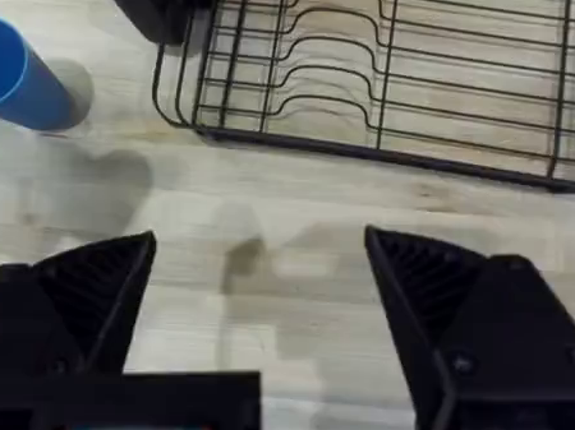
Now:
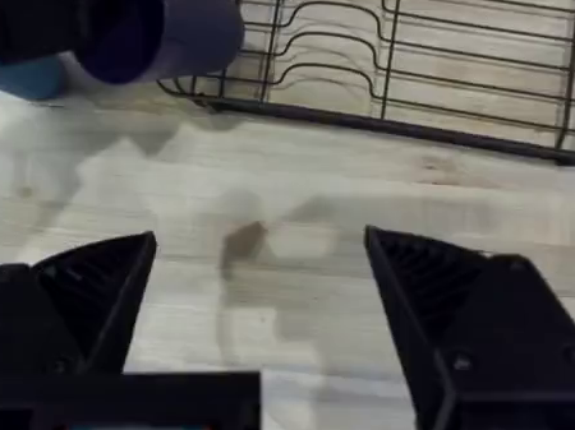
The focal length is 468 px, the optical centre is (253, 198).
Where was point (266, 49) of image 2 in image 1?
[265, 81]
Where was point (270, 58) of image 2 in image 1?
[269, 89]
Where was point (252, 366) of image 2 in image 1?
hidden
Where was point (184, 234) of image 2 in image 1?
[185, 260]
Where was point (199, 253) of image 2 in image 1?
[199, 278]
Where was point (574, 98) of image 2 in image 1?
[563, 128]
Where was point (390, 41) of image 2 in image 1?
[384, 73]
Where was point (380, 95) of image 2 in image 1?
[375, 124]
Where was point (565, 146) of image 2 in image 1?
[556, 174]
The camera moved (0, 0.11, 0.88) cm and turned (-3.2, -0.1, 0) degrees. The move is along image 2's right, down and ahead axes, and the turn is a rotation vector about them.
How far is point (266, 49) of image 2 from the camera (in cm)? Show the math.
Same point in image 1: (265, 81)
Lens distortion: small
With the camera's turn undone = (265, 81) rotated by (3.2, 0.1, 0) degrees = (266, 53)
Disparity in y = 53 − 49 = 4 px, too small to triangulate
Depth by eye ≈ 44.3 cm
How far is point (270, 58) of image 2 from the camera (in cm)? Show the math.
Same point in image 1: (269, 89)
Lens distortion: small
With the camera's turn undone = (269, 89) rotated by (3.2, 0.1, 0) degrees = (270, 61)
Disparity in y = 61 − 58 = 3 px, too small to triangulate
Depth by eye ≈ 44.2 cm
